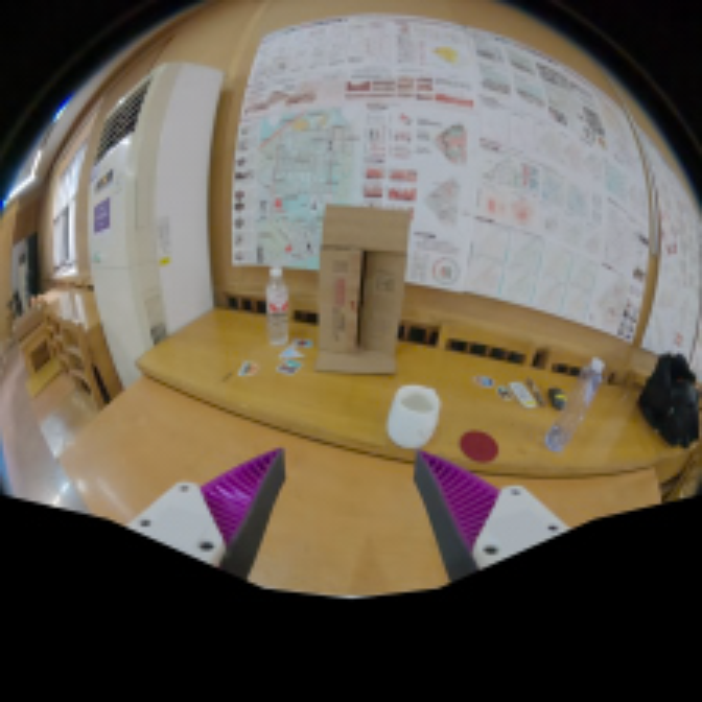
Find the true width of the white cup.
3.5in
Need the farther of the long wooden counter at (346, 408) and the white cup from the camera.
the long wooden counter
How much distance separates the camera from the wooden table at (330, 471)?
19.4in
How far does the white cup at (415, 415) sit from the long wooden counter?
7.4in
